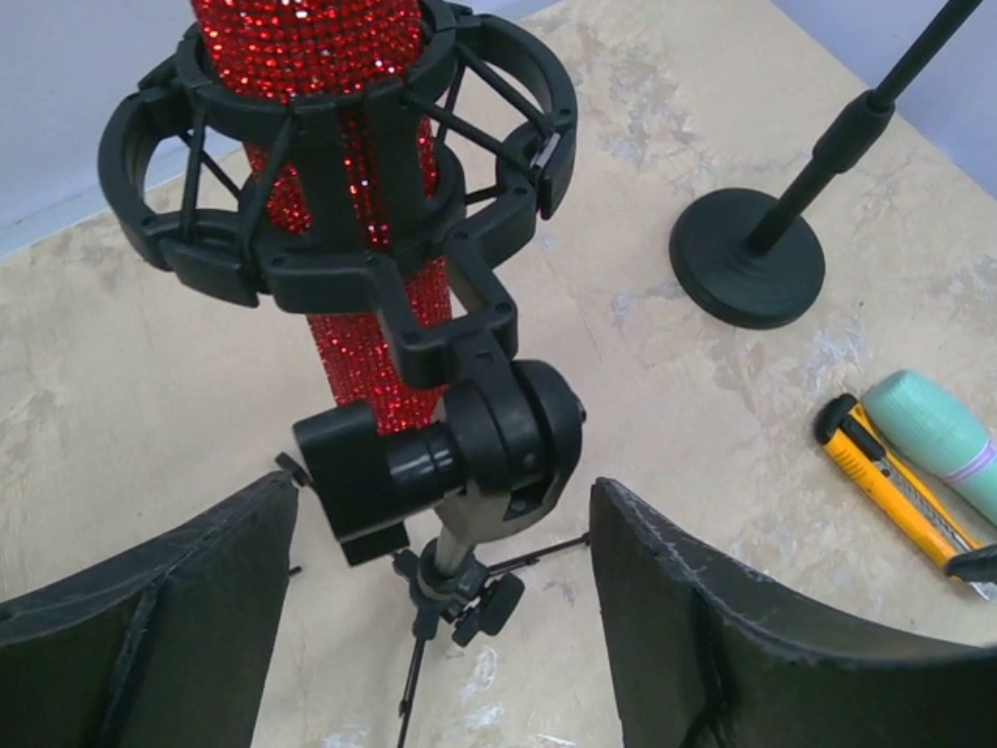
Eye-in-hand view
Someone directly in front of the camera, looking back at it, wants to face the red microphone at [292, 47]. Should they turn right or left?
right

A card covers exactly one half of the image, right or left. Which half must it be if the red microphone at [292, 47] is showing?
right

